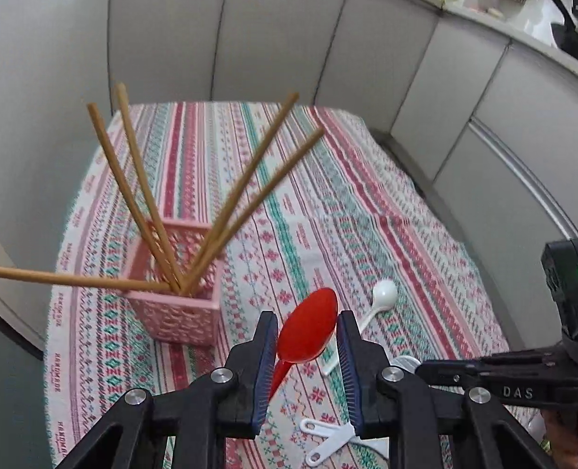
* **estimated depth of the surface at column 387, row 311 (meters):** 0.34
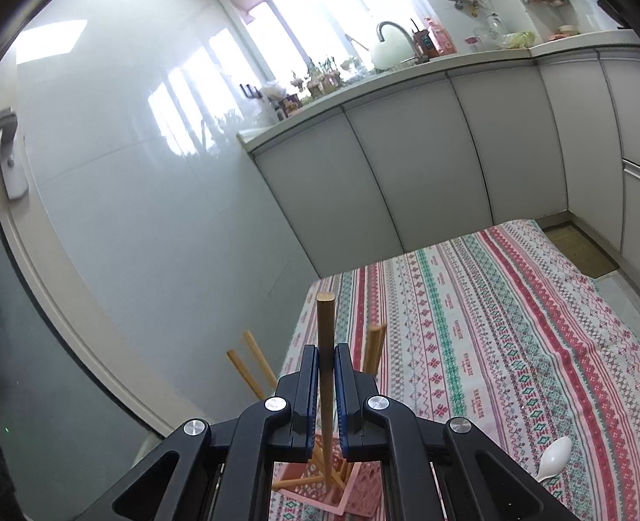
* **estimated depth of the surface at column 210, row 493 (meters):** 0.05
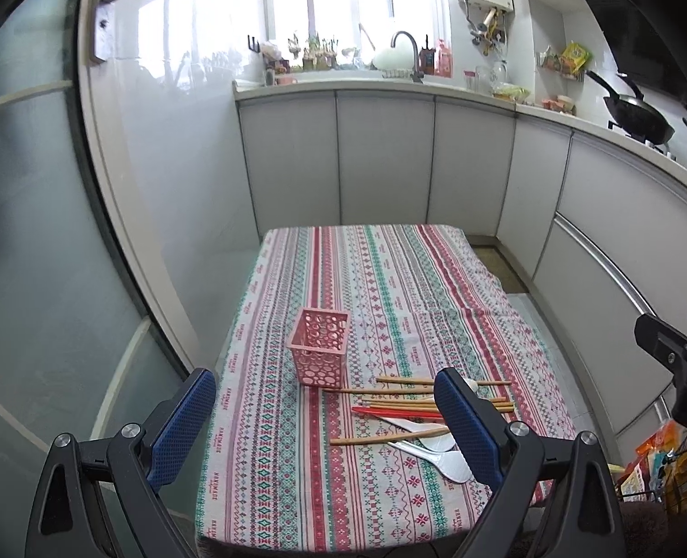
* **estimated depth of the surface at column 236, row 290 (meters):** 1.04
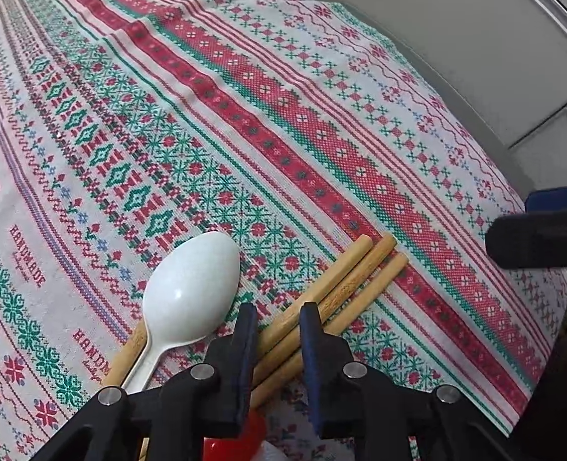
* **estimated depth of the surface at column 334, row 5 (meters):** 0.21
